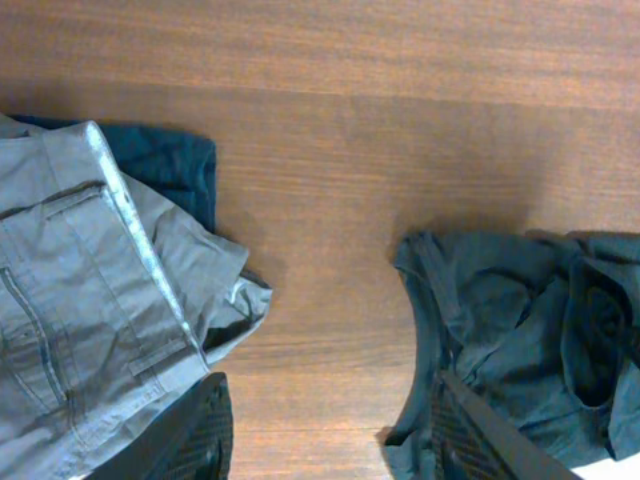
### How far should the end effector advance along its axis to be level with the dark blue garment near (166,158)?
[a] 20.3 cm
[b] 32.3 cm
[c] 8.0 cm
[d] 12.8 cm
b

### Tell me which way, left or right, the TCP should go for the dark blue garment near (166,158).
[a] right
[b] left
b

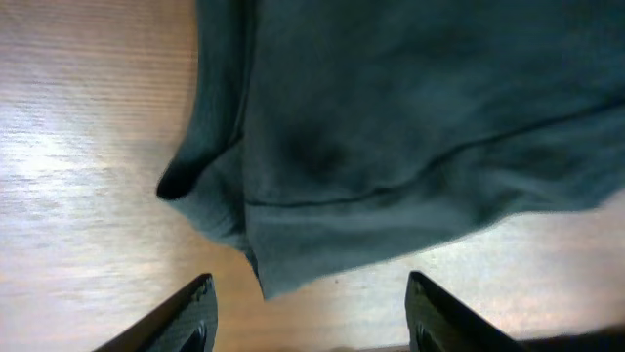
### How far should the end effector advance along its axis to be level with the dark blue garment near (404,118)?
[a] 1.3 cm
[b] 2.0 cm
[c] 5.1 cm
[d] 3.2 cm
c

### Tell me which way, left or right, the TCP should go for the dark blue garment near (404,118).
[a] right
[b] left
a

